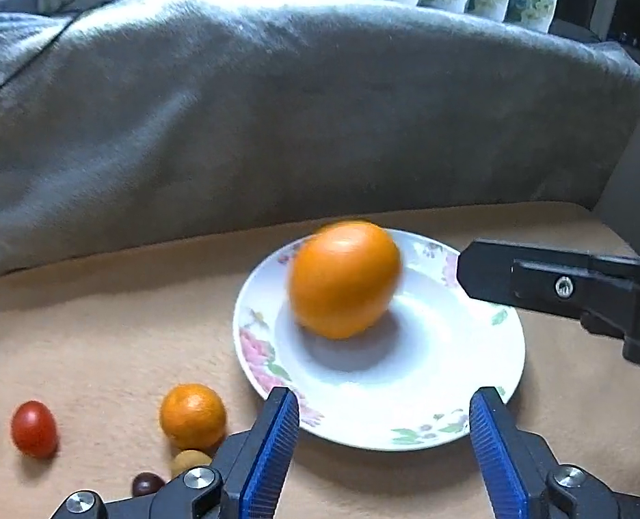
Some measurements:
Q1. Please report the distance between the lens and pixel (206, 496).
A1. Approximately 2.8 inches

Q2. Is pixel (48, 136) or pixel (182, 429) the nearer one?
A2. Pixel (182, 429)

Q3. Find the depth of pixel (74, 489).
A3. Approximately 7.1 inches

